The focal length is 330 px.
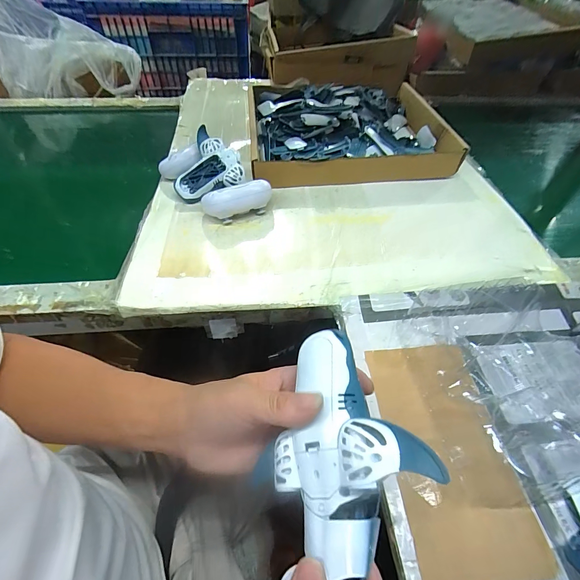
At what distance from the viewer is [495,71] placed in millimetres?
902

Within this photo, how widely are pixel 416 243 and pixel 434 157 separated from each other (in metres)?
0.191

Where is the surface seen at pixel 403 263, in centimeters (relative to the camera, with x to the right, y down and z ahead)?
(16.1, -3.7, 46.6)

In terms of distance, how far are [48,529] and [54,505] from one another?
1.6 cm

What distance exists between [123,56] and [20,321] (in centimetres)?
90.7

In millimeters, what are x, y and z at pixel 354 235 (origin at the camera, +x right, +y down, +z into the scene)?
(101, -85, 509)

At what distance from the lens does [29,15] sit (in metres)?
0.961

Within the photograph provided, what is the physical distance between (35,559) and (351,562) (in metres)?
0.179

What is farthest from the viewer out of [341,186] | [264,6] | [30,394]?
[264,6]

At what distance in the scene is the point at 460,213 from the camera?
0.546 meters

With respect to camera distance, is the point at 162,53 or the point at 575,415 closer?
the point at 575,415

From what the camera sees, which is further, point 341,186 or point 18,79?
point 18,79

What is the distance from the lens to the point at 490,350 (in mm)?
382

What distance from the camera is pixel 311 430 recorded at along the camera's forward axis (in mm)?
221

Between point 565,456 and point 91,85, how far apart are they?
1385mm

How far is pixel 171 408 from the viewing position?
272 mm

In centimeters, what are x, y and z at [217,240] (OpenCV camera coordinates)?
(-11.1, -7.5, 50.1)

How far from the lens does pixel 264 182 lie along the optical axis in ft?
1.690

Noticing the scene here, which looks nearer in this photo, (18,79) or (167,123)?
(167,123)

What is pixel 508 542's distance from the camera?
0.891 ft

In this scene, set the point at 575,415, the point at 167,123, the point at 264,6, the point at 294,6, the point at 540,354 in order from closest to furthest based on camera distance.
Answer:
the point at 575,415
the point at 540,354
the point at 167,123
the point at 294,6
the point at 264,6

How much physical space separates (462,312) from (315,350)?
252 mm

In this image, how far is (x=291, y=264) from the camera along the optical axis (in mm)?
468
